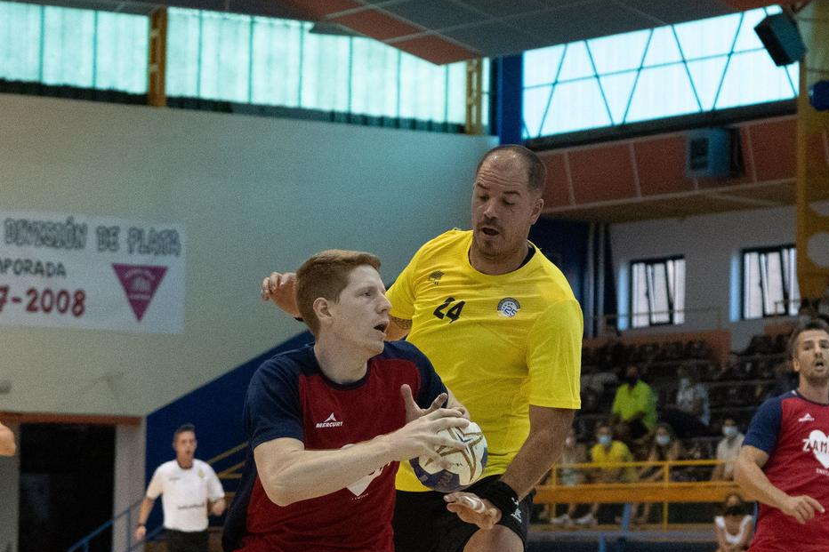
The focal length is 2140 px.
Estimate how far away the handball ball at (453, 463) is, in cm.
519.9
